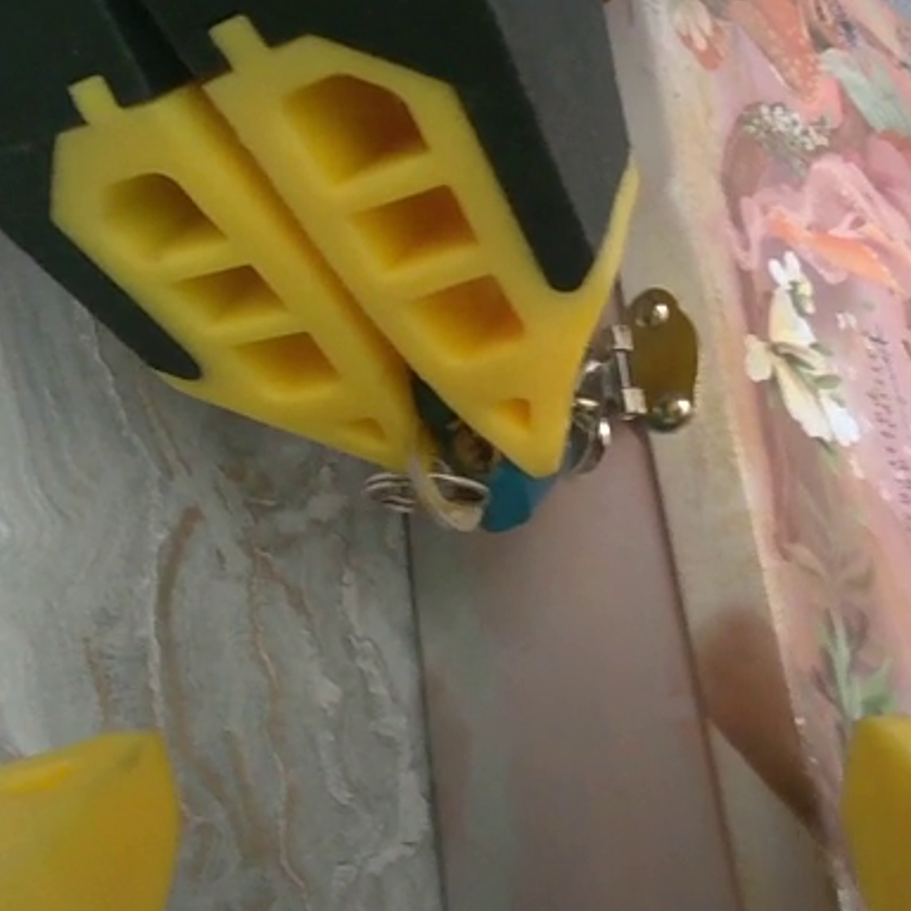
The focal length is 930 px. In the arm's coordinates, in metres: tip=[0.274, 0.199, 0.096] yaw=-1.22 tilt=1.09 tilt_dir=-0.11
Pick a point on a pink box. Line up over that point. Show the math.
Pink box: pixel (878, 323)
Spot straight below the gripper: (182, 817)
Gap right in the picture ≈ 0.090 m
Gap up in the picture ≈ 0.085 m
Picture right, in the arm's axes = (cos(yaw), sin(yaw)) = (cos(-1.22), sin(-1.22)) = (0.344, -0.939)
Picture up, in the arm's axes = (-sin(yaw), cos(yaw)) = (0.939, 0.344)
Move = gap right * picture right + gap up * picture up = 0.090 * (0.344, -0.939) + 0.085 * (0.939, 0.344) = (0.111, -0.055) m
New position = tip + move = (0.274, 0.199) + (0.111, -0.055) = (0.385, 0.144) m
Length of the move = sqrt(0.111^2 + (-0.055)^2) = 0.124 m
Lined up already (within 0.02 m)? 0.124 >= 0.02, so no
